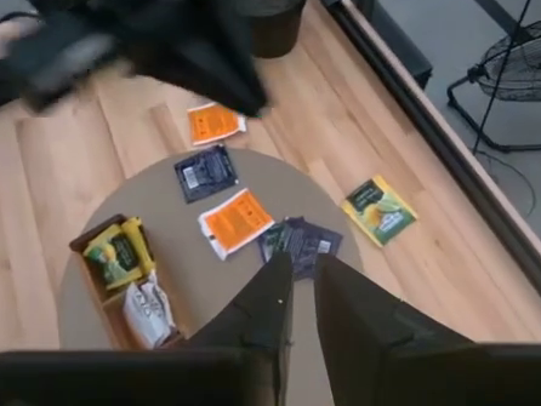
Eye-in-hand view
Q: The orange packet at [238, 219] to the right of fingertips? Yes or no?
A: No
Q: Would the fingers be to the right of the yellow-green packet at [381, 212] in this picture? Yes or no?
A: No
